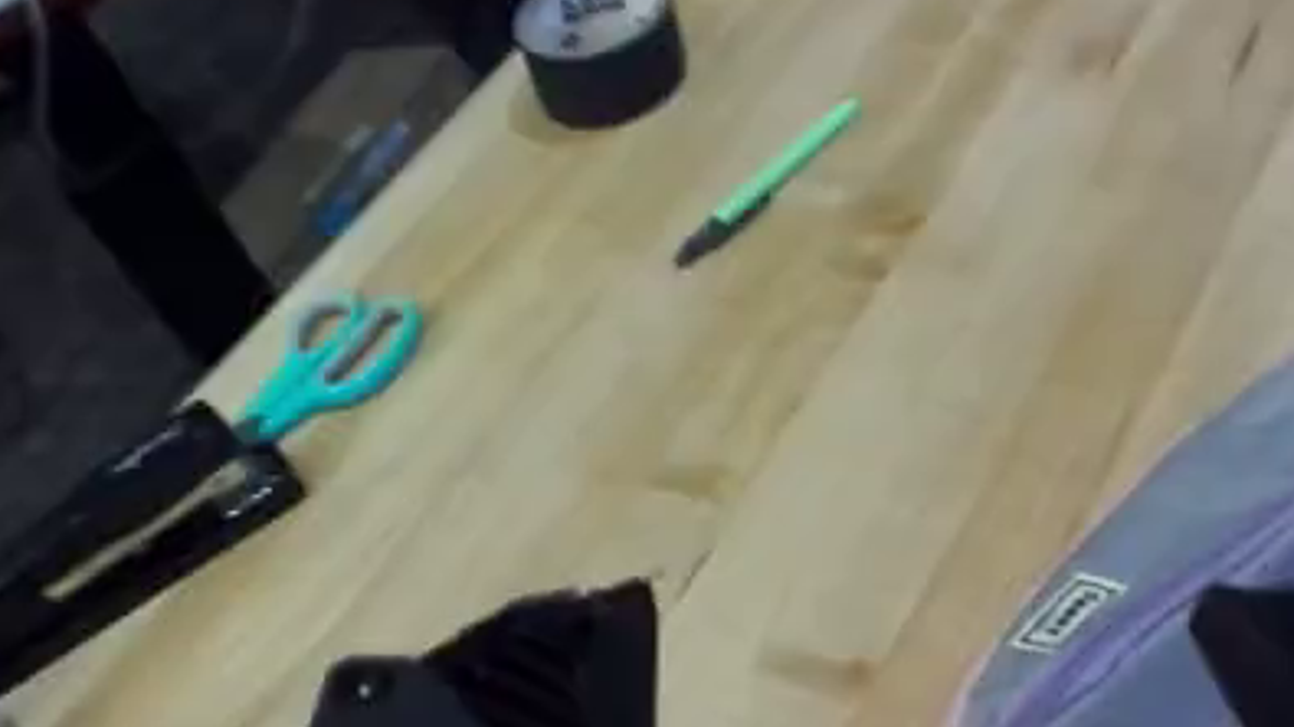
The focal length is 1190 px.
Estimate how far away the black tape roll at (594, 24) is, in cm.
68.0
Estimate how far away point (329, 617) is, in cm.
54.1
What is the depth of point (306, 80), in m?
2.396
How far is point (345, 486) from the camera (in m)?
0.586
